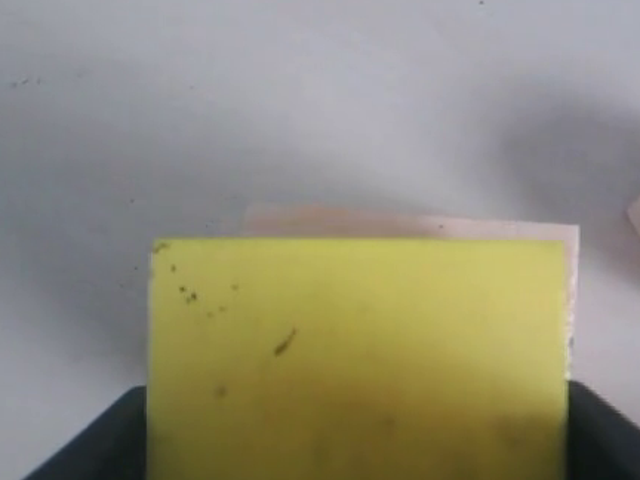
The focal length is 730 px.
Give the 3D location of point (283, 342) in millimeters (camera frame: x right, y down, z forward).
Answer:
(-5, 15, 108)

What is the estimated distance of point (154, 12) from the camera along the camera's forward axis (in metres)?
0.285

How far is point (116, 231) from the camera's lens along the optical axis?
10.91 inches

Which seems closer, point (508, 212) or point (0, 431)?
point (508, 212)

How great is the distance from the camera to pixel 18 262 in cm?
28.4

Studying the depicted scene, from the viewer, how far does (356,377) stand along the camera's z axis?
10.7 cm

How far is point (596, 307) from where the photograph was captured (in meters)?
0.238

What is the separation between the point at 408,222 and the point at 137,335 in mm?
135

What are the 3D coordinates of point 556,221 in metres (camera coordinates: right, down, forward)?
(0.080, -0.006, 0.244)

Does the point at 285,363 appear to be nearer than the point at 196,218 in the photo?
Yes

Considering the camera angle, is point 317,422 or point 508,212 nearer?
point 317,422

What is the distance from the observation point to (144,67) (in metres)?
0.283

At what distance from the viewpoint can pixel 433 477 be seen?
105 mm

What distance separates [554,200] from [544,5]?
0.070 metres

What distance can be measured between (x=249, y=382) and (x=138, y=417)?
1.7cm

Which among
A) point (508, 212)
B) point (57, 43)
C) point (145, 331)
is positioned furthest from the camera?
point (57, 43)

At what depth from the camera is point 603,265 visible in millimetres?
240

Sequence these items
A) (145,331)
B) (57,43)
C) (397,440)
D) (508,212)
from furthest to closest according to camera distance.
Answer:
(57,43) > (145,331) > (508,212) > (397,440)

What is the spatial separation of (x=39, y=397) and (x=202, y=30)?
0.150m

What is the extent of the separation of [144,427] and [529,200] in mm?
173

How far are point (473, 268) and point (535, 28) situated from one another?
174 mm

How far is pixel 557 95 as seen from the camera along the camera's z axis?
0.250m

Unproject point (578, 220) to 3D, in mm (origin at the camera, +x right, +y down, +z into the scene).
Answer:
(87, -7, 243)
